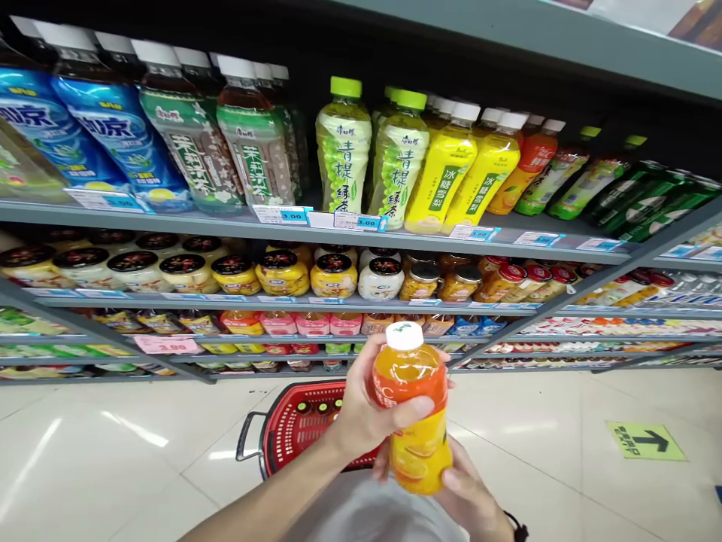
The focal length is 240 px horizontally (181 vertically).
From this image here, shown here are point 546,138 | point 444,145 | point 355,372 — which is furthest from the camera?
point 546,138

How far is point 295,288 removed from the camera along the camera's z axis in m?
0.57

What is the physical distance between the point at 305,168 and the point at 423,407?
0.48 m

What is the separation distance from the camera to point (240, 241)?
0.65 m

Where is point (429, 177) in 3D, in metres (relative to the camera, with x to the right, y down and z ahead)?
(0.091, -0.164, 0.305)

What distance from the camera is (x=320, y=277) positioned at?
0.53m

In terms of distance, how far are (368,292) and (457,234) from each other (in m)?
0.28

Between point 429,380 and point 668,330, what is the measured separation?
142.2 centimetres

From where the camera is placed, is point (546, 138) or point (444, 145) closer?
point (444, 145)

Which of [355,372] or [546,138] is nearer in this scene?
[355,372]

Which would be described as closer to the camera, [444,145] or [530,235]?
[444,145]

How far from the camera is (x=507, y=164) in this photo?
27.9 cm

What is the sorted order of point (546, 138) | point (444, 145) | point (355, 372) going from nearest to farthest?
point (355, 372), point (444, 145), point (546, 138)

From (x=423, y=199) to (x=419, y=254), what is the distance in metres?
0.27

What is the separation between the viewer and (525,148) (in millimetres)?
375

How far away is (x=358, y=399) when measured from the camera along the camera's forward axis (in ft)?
0.70

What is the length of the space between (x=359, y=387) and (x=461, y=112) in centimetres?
39.6

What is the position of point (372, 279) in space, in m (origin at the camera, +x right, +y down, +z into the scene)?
(0.028, 0.025, 0.530)

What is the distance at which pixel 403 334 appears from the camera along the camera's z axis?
0.19 m

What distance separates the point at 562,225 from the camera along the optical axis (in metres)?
0.49

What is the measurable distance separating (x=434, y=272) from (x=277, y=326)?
503mm

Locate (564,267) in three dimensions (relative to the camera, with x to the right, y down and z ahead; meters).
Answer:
(0.526, -0.013, 0.550)

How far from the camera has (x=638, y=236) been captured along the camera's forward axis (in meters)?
0.39
